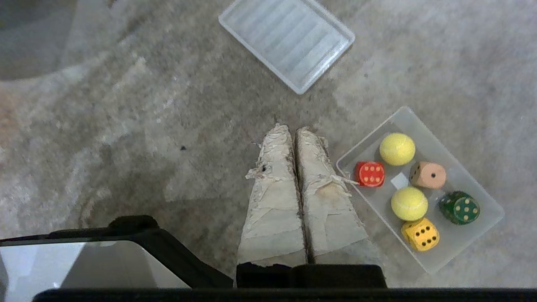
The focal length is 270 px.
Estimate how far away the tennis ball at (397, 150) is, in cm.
51.5
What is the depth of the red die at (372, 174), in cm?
50.3
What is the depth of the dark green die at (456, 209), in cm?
46.6
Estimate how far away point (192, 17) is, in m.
0.631
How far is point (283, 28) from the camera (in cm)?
60.7
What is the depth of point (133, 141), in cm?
61.9
